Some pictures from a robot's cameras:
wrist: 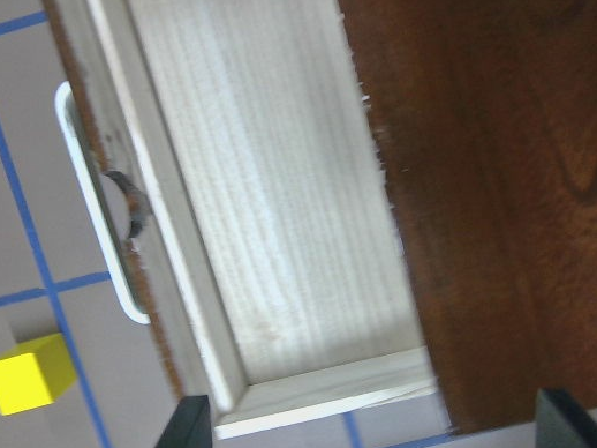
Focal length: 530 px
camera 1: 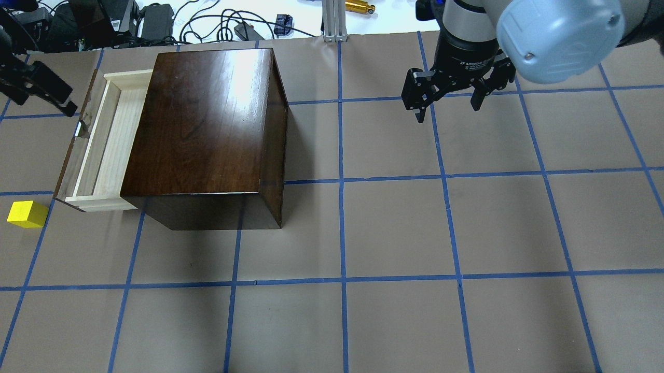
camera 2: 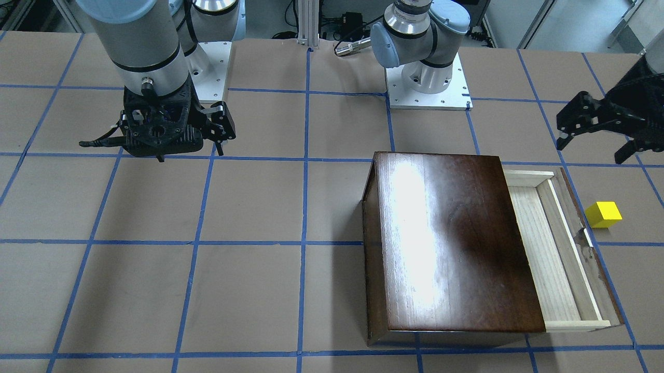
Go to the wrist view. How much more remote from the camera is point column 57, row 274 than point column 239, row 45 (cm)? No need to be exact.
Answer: 16 centimeters.
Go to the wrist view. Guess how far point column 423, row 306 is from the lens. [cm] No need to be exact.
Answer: 27 centimeters.
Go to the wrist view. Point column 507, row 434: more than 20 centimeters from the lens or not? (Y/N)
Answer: Y.
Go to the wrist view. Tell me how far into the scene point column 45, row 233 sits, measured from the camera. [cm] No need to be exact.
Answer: 52 centimeters.
